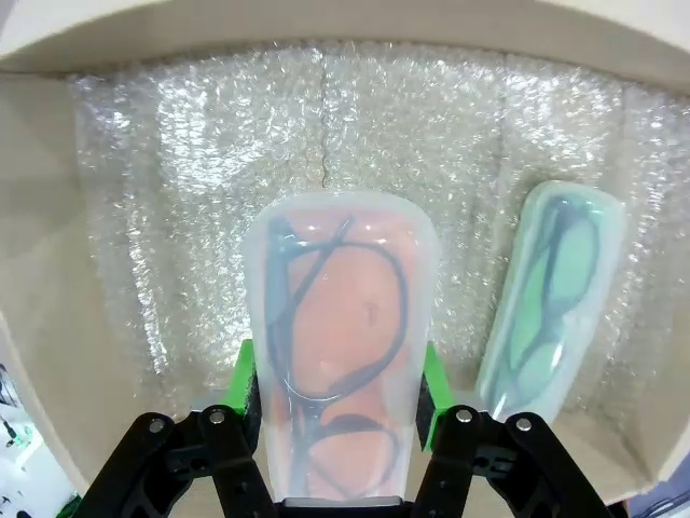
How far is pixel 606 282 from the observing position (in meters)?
0.19

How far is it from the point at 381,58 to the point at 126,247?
16.9cm

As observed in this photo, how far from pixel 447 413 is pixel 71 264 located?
183 millimetres

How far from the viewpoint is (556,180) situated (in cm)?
18.3

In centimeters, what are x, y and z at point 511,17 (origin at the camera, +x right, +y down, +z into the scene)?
(6.1, -9.1, 11.3)

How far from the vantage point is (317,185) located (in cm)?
19.5

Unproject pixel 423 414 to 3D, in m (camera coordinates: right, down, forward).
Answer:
(0.025, 0.048, 0.118)

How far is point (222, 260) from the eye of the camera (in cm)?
21.1

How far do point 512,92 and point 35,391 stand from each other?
0.28 m

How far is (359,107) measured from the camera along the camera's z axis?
181mm

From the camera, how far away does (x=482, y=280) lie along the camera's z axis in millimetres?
217

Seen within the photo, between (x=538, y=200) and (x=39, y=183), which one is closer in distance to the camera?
(x=39, y=183)

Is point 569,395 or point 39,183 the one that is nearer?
point 39,183

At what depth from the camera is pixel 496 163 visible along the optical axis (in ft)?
0.63

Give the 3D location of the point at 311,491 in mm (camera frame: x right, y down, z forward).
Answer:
(-13, 86, 133)

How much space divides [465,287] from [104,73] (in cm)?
22.7

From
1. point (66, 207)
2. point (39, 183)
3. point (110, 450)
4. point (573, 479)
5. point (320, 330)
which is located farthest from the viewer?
point (110, 450)

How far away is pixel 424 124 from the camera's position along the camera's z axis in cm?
18.6

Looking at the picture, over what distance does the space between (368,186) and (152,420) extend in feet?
0.48

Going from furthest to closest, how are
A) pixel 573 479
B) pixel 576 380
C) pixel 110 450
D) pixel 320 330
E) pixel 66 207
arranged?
pixel 576 380 → pixel 110 450 → pixel 66 207 → pixel 320 330 → pixel 573 479

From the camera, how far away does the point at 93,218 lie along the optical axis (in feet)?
0.58

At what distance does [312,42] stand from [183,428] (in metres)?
0.16
